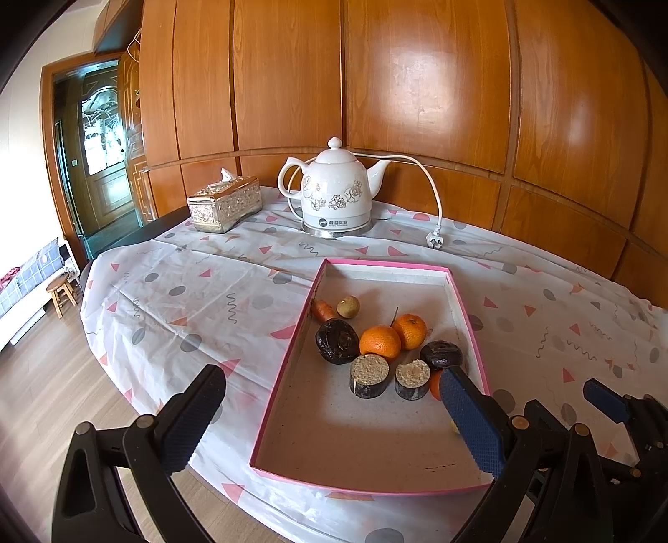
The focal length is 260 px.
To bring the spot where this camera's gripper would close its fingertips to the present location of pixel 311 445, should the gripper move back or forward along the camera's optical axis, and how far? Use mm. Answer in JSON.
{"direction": "forward", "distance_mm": 55}

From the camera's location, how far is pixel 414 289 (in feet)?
1.158

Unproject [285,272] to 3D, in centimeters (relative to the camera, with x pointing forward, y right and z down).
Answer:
(40.4, -7.3, -2.8)

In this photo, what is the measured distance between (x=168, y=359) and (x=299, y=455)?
0.645 ft

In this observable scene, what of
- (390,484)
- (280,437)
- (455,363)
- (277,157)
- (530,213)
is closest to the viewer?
(390,484)

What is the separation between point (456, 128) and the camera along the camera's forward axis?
410 mm

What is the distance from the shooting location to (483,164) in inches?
16.67

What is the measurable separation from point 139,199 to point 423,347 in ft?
9.113

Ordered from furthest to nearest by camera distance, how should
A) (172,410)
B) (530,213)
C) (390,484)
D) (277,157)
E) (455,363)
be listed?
1. (277,157)
2. (530,213)
3. (455,363)
4. (390,484)
5. (172,410)

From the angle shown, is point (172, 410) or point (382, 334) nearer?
point (172, 410)

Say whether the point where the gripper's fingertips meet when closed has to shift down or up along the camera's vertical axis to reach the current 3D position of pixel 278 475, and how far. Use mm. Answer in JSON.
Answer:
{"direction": "down", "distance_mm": 91}

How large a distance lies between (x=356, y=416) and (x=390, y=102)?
0.583 meters

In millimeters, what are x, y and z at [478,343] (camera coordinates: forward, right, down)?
(270, 178, 64)

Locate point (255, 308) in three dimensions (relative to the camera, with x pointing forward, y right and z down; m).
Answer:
(0.337, -0.103, 0.024)

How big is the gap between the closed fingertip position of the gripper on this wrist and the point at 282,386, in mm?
109

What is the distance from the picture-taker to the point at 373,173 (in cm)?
47.1

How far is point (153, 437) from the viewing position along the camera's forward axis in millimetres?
56

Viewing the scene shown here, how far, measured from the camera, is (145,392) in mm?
237

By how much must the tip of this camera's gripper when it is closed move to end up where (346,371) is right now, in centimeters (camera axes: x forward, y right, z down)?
(11.7, 1.5, 4.6)

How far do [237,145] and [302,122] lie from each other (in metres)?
0.258

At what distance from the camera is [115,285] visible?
1.277 feet

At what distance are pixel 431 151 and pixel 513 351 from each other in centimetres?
43.1

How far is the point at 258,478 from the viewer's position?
0.561 ft

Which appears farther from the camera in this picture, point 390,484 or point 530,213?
point 530,213

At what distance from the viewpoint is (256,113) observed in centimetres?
59.4

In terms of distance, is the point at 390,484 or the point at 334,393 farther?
the point at 334,393

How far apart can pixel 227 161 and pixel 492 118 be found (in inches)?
30.67
